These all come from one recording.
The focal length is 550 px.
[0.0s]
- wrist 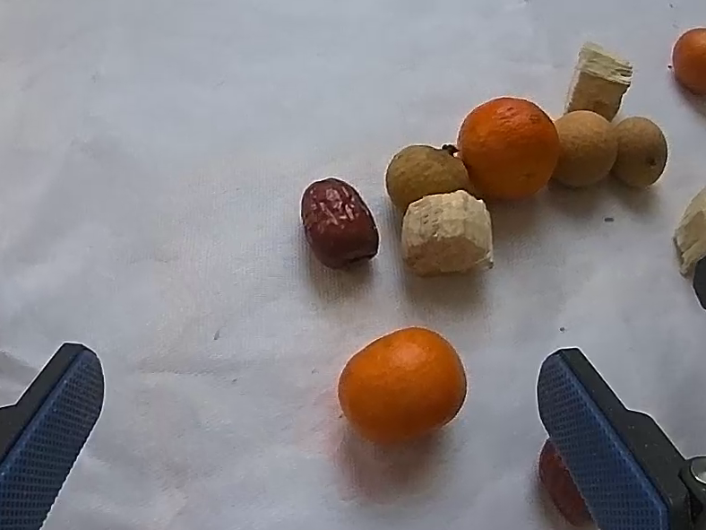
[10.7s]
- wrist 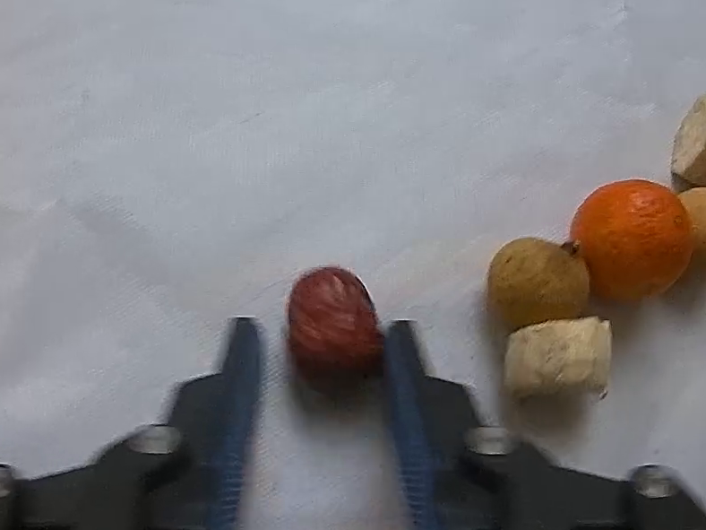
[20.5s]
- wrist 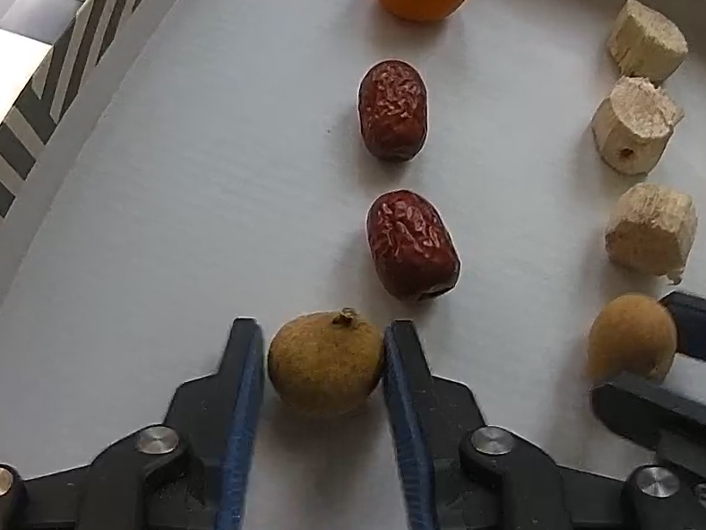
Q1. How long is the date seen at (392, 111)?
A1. 2.9 centimeters.

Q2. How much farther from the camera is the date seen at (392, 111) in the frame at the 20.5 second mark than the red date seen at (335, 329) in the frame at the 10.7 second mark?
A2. 3.0 centimeters.

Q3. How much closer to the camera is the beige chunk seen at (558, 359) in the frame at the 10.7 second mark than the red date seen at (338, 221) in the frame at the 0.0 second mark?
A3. 4.7 centimeters.

